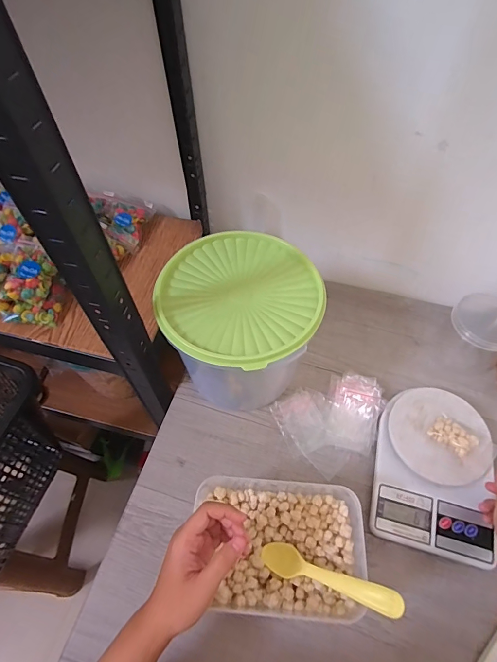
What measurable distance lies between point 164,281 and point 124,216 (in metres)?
0.24

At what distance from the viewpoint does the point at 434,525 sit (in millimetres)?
461

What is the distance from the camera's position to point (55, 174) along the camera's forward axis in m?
0.28

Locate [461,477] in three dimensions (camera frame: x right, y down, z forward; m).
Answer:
(0.278, 0.191, 0.478)

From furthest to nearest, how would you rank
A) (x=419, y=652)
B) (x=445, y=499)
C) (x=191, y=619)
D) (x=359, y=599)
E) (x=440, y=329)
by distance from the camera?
(x=440, y=329) > (x=445, y=499) > (x=419, y=652) > (x=359, y=599) > (x=191, y=619)

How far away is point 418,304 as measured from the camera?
681mm

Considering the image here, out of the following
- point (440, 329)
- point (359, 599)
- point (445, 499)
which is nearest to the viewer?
point (359, 599)

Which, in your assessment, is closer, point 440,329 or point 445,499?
point 445,499

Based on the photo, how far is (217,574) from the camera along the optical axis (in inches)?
12.45

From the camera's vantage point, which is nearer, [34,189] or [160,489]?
[34,189]

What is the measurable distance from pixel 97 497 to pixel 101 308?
37.39 inches

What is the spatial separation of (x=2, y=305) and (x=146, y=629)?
46.3cm

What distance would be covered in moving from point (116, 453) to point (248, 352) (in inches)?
36.48

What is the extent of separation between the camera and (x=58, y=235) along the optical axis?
31.3 centimetres

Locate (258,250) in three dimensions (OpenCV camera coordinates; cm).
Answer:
(1.4, -11.1, 50.7)

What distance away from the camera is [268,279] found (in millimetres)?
478

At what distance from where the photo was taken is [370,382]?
55.2cm

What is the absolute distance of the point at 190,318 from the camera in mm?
443

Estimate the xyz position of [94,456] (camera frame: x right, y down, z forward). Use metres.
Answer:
(-0.536, 0.437, 1.273)

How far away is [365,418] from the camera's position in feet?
1.77

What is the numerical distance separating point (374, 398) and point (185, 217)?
1.500 feet

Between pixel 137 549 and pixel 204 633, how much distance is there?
0.399 ft

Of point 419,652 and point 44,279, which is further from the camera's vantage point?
point 44,279
